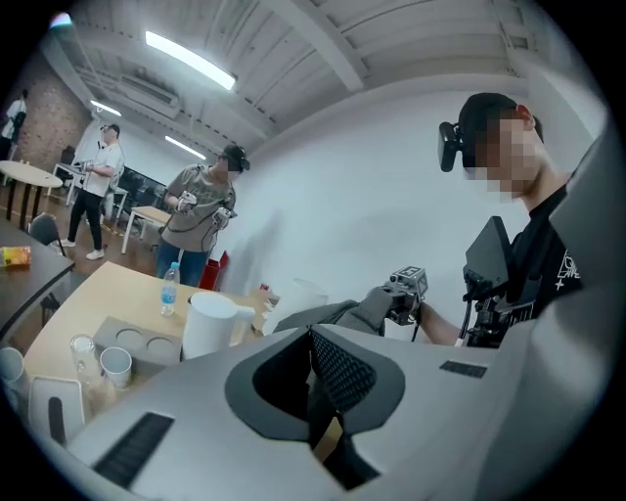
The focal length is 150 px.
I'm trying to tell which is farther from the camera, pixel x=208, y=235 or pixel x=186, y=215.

pixel x=208, y=235

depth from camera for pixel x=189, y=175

0.927m

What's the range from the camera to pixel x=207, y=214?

1.004m

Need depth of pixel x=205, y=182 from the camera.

0.965m

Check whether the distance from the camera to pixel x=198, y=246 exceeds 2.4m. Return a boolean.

false

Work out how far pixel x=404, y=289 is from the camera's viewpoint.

0.330m

